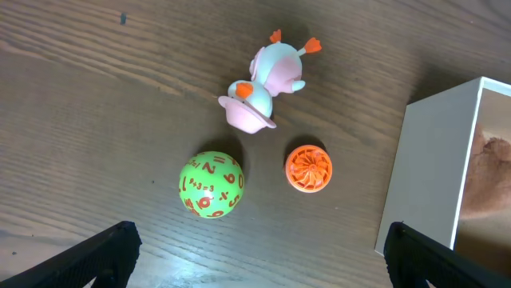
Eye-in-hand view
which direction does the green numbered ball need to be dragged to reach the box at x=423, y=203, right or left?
right
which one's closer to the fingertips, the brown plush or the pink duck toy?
the pink duck toy
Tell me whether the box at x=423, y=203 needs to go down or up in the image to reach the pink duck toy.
up
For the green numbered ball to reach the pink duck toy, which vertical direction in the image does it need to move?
up
